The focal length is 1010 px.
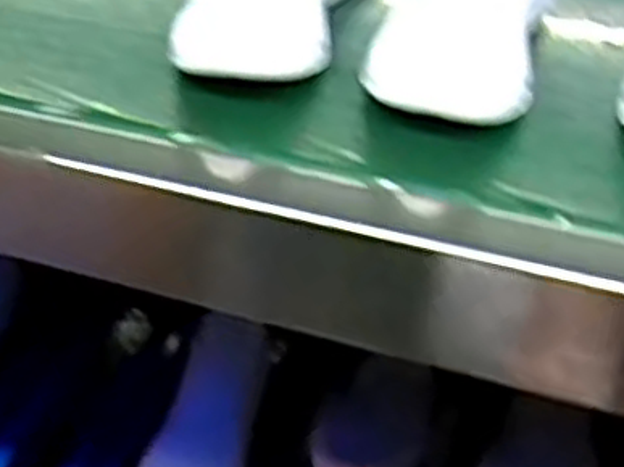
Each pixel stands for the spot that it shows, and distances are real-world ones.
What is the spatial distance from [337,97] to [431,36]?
0.066m

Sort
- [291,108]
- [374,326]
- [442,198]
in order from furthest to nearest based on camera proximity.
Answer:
[374,326]
[291,108]
[442,198]

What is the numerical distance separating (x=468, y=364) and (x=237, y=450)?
0.697ft

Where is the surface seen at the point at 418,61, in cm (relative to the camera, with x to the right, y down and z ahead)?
(6.1, -9.8, 57.9)

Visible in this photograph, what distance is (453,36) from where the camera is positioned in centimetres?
59.3

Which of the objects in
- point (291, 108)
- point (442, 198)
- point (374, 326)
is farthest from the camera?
point (374, 326)

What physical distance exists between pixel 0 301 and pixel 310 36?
48.8 cm

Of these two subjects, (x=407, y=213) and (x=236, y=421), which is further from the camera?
(x=236, y=421)

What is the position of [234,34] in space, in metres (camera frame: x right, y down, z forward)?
(-0.046, -0.118, 0.599)

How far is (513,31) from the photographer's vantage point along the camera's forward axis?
0.593m

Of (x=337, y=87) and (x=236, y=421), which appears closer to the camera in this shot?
(x=337, y=87)

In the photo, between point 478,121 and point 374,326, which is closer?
point 478,121

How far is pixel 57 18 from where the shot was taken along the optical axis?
2.230 feet

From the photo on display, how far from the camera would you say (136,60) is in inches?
24.99

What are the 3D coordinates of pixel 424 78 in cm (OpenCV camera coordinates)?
(6.3, -8.7, 57.0)

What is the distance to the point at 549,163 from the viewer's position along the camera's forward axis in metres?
0.550

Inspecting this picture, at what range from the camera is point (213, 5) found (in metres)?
0.620

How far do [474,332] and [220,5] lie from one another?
0.292 meters

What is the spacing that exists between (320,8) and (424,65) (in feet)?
0.284

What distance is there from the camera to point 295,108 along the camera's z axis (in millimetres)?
592

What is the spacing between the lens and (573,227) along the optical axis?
19.68 inches

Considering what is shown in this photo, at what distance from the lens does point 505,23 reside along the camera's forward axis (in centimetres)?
59.9
